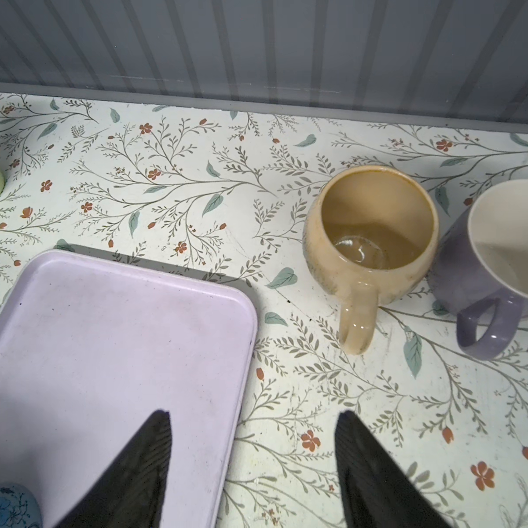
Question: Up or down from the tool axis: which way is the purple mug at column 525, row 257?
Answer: Down.

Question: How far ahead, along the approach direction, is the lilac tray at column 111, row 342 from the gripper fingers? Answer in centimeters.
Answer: 16.6 centimeters.

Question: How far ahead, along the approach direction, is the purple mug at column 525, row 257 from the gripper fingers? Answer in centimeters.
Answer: 16.3 centimeters.

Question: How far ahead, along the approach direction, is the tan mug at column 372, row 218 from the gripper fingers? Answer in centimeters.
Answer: 19.5 centimeters.

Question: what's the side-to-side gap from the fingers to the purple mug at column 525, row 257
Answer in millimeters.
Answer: 237 millimeters right.

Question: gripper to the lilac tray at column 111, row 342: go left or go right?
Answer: Left.

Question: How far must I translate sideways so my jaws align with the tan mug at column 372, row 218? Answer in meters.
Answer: 0.113 meters right.

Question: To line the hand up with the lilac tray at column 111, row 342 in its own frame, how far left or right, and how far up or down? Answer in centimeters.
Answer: 13.7 centimeters left and 11.4 centimeters down.

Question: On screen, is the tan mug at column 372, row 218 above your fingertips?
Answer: Yes.

